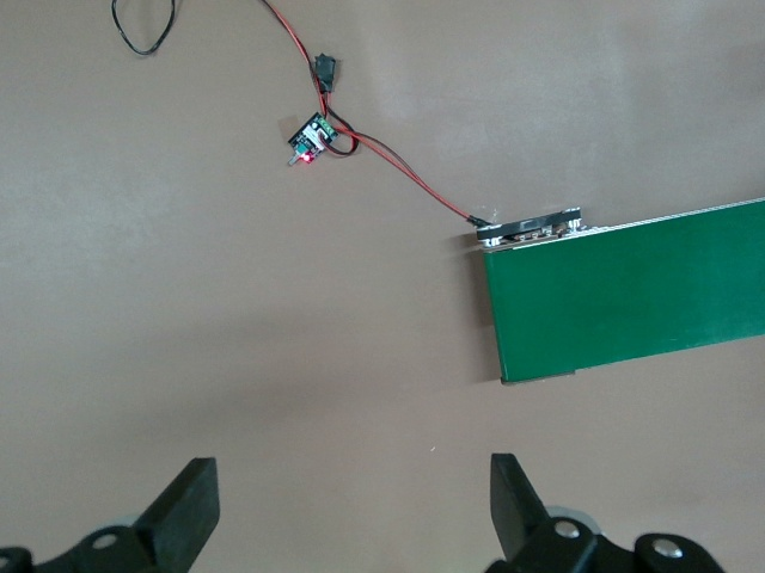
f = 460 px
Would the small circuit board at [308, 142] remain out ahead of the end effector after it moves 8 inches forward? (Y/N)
Y
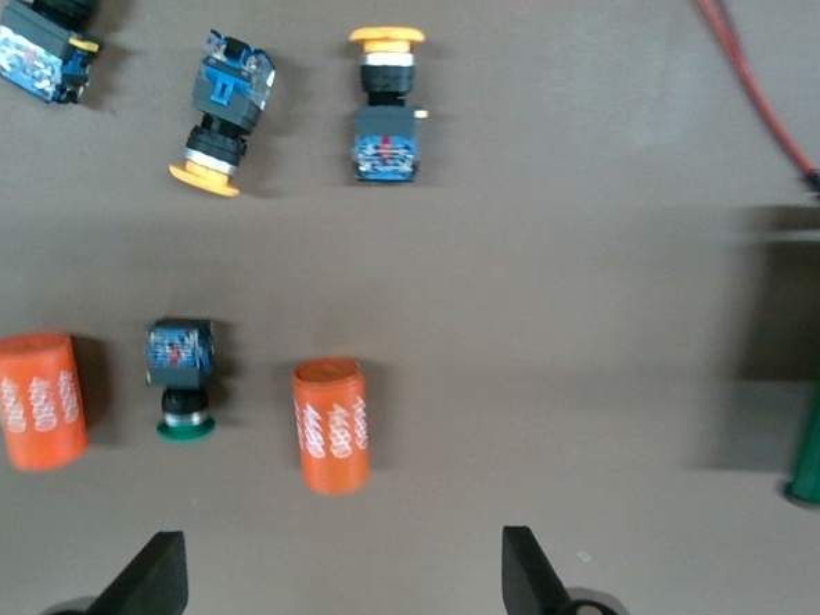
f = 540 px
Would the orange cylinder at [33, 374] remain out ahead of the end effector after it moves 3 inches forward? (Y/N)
Y
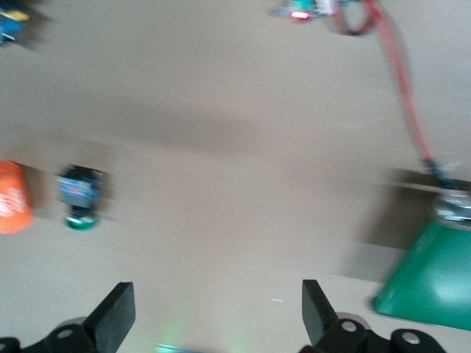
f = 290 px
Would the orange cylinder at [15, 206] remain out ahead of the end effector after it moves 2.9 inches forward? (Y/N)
Y
